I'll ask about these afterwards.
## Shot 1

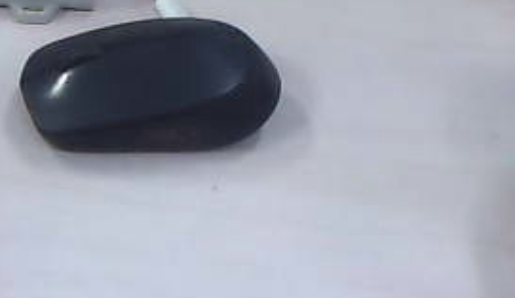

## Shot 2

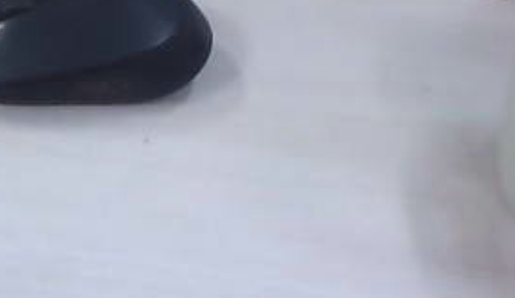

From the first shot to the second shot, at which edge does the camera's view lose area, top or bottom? top
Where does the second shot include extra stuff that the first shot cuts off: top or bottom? bottom
